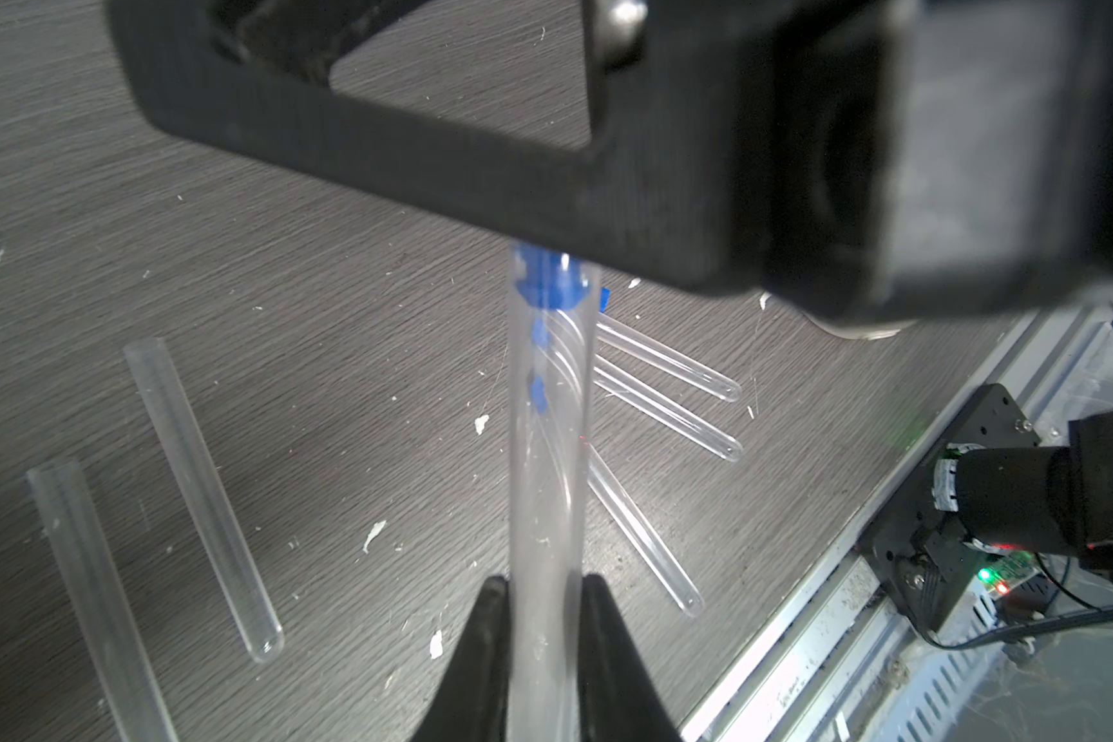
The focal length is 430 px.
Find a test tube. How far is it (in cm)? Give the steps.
Pixel: (149, 359)
Opposite edges: (140, 340), (272, 658)
Span in the image = sqrt((272 - 140)^2 + (658 - 340)^2) = 344 px
True span: about 15.5 cm
Depth = focal length * true span / span in the image = 430 * 15.5 / 344 = 19.4 cm
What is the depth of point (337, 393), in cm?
22.8
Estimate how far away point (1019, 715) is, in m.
0.291
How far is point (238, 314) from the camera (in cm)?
22.4
